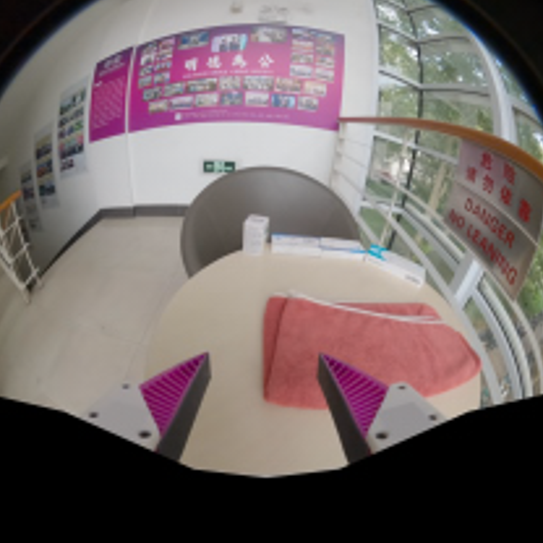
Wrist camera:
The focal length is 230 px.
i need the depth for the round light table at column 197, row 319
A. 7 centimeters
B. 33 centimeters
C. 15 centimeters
B
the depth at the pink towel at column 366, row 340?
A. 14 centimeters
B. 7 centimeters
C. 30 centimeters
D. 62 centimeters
C
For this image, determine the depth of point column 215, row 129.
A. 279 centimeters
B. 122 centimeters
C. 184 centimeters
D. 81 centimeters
C
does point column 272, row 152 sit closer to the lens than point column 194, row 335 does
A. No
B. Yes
A
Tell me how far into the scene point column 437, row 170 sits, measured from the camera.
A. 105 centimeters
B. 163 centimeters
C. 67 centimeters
B
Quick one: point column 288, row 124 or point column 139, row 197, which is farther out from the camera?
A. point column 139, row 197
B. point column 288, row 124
A
